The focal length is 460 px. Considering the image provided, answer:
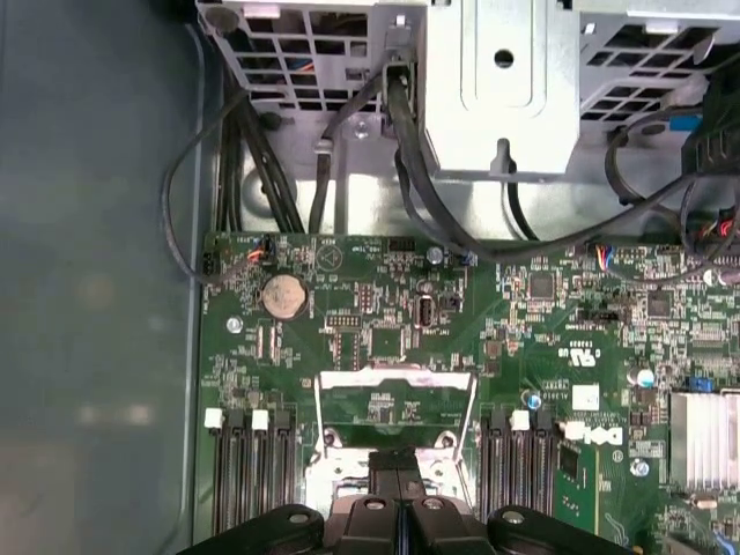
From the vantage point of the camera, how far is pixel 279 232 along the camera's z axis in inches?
8.69

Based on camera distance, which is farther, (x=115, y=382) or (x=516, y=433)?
(x=516, y=433)

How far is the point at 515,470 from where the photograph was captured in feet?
0.698

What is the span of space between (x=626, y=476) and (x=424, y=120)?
19.3 cm

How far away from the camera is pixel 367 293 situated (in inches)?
8.63

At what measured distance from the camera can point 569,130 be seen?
14.1 cm

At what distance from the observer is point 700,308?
0.726 feet

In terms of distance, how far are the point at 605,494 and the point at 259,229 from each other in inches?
8.39

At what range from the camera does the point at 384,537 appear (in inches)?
3.57

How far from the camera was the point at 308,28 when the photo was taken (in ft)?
0.519

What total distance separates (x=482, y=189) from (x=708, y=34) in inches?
4.18

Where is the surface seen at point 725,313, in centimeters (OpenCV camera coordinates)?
(17.5, 1.5, 22.1)

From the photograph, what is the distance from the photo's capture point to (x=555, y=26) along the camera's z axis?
14.2cm

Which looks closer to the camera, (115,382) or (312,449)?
(115,382)

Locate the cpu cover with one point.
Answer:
(393, 377)

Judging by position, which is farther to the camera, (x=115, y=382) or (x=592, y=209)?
(x=592, y=209)

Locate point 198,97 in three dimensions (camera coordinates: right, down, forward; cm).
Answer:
(-7.8, -8.6, 21.1)

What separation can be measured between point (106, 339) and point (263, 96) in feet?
0.428
